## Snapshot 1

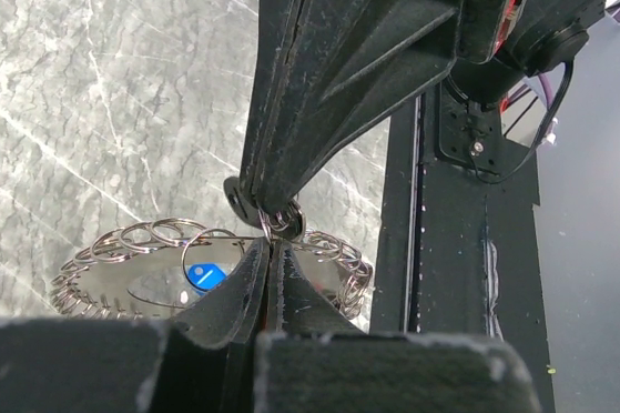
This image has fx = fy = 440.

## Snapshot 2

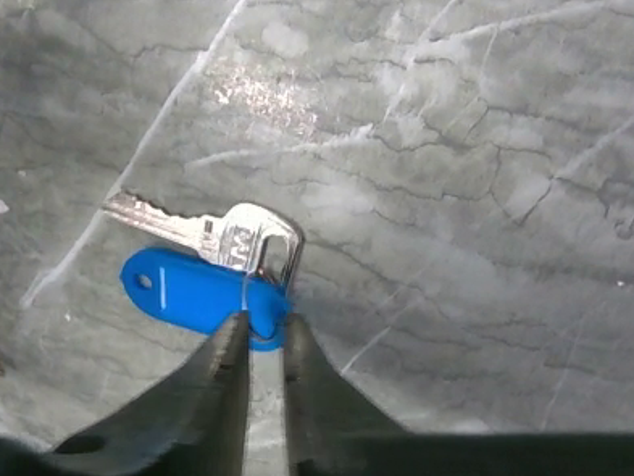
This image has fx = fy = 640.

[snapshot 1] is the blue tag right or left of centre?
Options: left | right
left

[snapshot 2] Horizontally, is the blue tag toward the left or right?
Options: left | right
left

